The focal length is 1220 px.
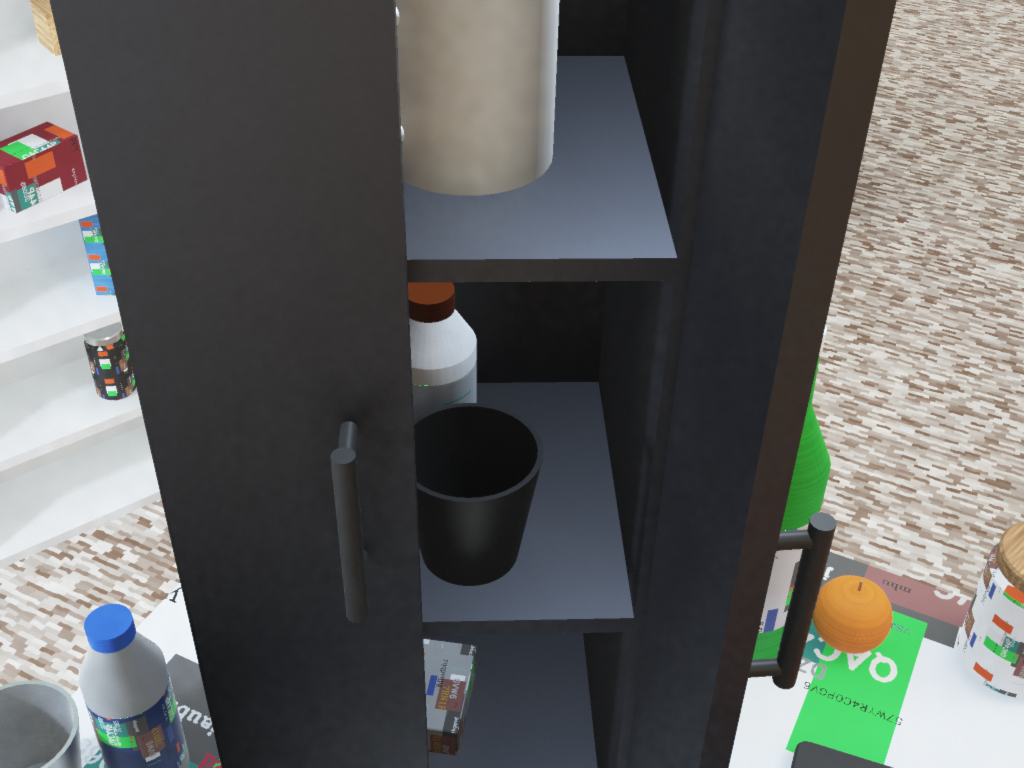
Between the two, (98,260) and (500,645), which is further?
(98,260)

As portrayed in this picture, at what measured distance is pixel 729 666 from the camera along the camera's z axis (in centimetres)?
51.2

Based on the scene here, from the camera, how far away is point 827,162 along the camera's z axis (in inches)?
14.34

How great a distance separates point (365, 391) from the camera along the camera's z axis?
0.548 metres

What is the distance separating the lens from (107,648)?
773mm

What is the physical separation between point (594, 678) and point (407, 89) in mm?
495

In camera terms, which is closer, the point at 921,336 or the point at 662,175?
the point at 662,175

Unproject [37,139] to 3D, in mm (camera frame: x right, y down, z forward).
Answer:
(-677, -349, 1747)

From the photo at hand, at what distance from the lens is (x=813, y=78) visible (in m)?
0.363

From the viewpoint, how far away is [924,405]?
2.359 m

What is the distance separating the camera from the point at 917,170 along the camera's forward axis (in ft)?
10.135

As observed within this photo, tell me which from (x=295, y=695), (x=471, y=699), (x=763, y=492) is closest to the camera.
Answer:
(x=763, y=492)

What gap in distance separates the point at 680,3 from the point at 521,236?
0.118 m

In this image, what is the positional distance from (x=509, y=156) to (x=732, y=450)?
17.7cm

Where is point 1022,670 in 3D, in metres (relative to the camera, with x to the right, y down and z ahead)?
(0.380, 0.213, 0.912)

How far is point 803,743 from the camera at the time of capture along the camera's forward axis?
0.888 meters

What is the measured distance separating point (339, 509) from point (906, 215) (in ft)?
8.593

